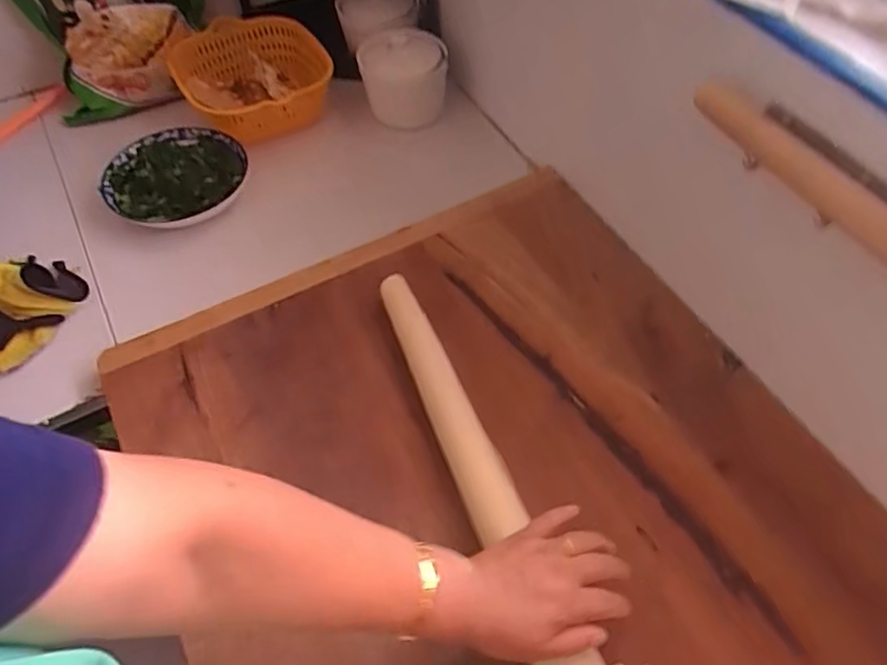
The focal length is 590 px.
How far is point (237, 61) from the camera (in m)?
0.799
